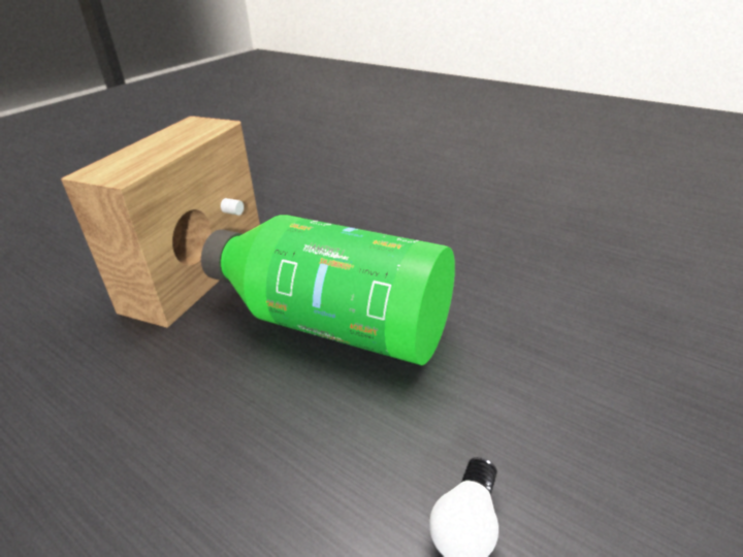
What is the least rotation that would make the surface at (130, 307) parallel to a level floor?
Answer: Approx. 90 degrees
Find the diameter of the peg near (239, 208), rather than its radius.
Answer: Approx. 1 centimeter
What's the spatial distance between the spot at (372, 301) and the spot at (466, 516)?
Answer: Approx. 10 centimeters
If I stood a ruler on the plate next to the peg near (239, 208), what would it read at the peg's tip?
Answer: Approx. 1 centimeter
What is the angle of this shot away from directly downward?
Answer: Approx. 55 degrees
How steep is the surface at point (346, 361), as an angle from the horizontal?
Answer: Approx. 0 degrees
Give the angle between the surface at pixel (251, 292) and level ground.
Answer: Approx. 82 degrees
